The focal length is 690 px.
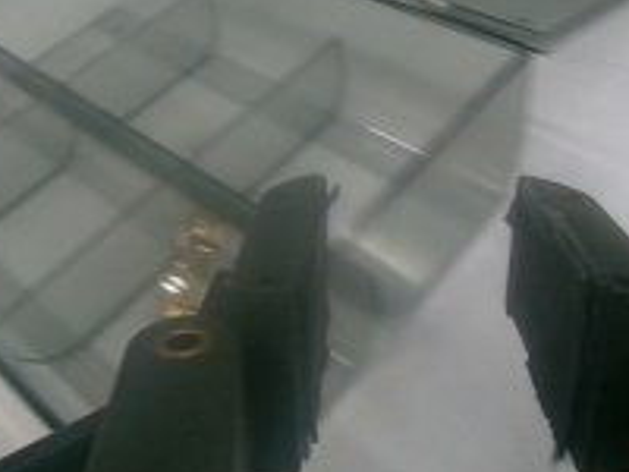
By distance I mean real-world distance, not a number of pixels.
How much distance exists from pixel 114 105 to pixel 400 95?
0.096 meters

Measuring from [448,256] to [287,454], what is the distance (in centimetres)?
10.4

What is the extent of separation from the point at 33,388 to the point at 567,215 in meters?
0.136

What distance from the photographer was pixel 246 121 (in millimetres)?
217

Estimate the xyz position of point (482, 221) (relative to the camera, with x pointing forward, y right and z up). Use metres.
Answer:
(0.177, 0.044, 0.004)

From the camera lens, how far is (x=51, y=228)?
0.667ft

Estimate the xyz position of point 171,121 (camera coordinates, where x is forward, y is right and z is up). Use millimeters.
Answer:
(224, -46, 37)

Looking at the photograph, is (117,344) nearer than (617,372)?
No

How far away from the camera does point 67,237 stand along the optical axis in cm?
20.0

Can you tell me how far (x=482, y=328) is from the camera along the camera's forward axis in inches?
6.21

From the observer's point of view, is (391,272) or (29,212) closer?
(391,272)

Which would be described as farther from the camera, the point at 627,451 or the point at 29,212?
the point at 29,212

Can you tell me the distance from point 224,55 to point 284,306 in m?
0.182

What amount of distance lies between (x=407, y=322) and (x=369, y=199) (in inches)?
1.58

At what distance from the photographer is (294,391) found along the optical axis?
0.075m

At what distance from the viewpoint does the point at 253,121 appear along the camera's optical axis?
217 mm

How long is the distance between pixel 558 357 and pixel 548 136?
0.124 metres

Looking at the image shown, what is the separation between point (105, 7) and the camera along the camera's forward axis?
0.273 metres

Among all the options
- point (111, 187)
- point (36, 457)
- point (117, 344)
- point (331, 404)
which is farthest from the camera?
point (111, 187)

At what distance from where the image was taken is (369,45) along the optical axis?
0.755 ft

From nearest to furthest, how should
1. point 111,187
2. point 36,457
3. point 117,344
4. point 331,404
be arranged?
point 36,457 → point 331,404 → point 117,344 → point 111,187

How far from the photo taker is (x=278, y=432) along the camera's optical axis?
7.6 cm

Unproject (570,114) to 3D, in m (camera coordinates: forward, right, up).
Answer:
(0.194, 0.075, 0.036)
